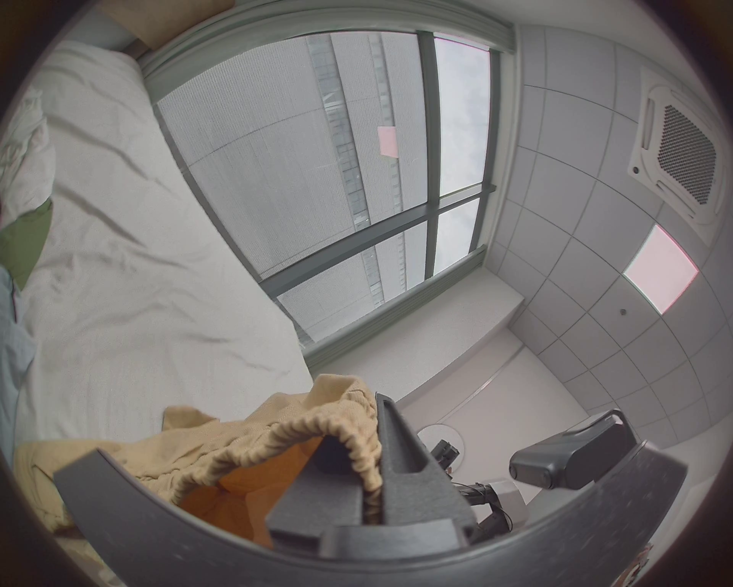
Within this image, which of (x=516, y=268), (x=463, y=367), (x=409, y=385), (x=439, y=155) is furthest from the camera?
(x=463, y=367)

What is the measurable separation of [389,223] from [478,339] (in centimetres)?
160.9

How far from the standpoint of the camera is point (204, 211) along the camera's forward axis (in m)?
0.773

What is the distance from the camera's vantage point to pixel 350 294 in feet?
6.024

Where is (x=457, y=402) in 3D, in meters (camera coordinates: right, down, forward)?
(1.216, 1.421, 2.254)

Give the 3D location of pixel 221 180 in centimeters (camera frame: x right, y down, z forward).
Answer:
(-78.3, -61.4, 83.5)

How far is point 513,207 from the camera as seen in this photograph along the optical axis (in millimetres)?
1761

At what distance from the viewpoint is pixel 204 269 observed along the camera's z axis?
597mm

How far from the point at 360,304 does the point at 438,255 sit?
108.3 centimetres

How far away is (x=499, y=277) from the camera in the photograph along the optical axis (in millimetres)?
2444

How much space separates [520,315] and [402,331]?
183.1 cm

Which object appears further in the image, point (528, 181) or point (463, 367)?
point (463, 367)

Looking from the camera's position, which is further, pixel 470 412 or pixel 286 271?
pixel 470 412

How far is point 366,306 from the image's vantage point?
2.062 metres

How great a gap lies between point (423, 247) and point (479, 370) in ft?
6.266

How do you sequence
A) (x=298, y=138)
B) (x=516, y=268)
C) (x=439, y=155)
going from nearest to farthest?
1. (x=298, y=138)
2. (x=439, y=155)
3. (x=516, y=268)

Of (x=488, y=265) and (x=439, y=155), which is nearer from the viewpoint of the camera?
(x=439, y=155)

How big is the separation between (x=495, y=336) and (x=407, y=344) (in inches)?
61.63

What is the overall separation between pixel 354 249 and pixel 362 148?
2.359ft

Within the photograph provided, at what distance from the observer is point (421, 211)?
164.0 cm

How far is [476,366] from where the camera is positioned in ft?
8.138

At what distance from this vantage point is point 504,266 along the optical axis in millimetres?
2284

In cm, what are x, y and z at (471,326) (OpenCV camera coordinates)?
(123.6, 38.4, 212.4)
